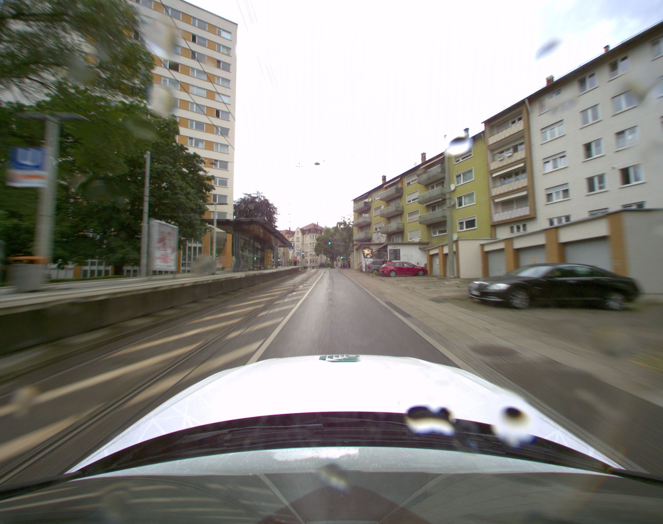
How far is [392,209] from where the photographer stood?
37.7 metres

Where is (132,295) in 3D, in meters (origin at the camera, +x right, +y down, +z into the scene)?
(-5.27, 0.89, 6.42)

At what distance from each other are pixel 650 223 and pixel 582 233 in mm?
2091

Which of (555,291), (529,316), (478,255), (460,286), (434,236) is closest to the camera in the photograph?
(529,316)

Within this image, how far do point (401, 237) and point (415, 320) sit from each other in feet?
109

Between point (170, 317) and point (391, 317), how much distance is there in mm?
5829

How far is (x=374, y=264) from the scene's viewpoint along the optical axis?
27269 millimetres

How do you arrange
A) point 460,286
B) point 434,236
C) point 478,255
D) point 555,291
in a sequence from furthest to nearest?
point 434,236 > point 478,255 > point 460,286 > point 555,291

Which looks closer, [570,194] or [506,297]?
[506,297]

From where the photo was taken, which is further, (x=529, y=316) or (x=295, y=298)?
(x=295, y=298)

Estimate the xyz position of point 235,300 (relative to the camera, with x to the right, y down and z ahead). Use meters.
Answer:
(-3.89, 1.53, 9.60)

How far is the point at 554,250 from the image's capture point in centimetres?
1334

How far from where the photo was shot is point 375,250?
37.3 meters

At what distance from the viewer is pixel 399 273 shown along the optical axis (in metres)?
23.6

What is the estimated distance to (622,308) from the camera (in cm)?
804

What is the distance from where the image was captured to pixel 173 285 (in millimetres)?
6988

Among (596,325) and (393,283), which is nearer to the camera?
(596,325)

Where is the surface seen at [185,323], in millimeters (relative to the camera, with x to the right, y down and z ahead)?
(-3822, 1576, 6274)

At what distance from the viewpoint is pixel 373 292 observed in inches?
476

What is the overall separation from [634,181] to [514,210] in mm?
8102

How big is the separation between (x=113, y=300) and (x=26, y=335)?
5.57ft

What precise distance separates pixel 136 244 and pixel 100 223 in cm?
276

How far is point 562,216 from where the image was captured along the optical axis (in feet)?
69.7
